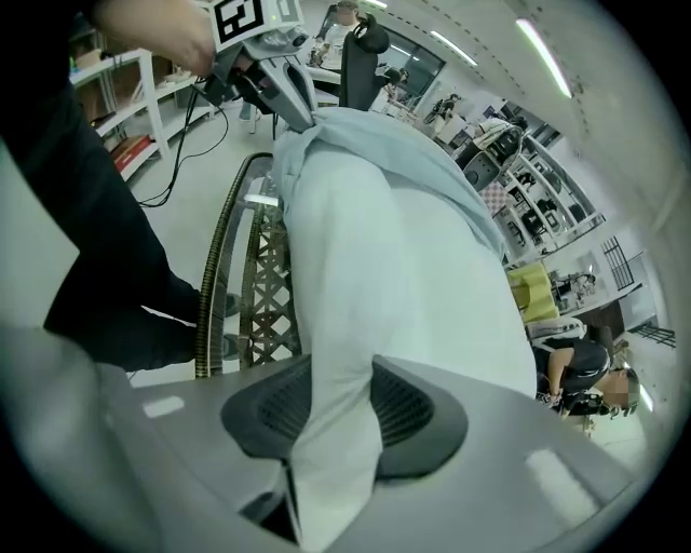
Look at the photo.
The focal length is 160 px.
**need distance the surface at x=231, y=153 to the surface at x=256, y=211
I need it in cm.**
170.2 cm

**need distance the surface at x=218, y=333 to the surface at x=212, y=372
I need it in cm.**
5.1 cm

**need distance the surface at x=242, y=178 to the surface at x=229, y=213
I need it in cm.**
9.2 cm

**Is the surface at x=212, y=372 at less than 30 cm from the camera? Yes or no?**
yes

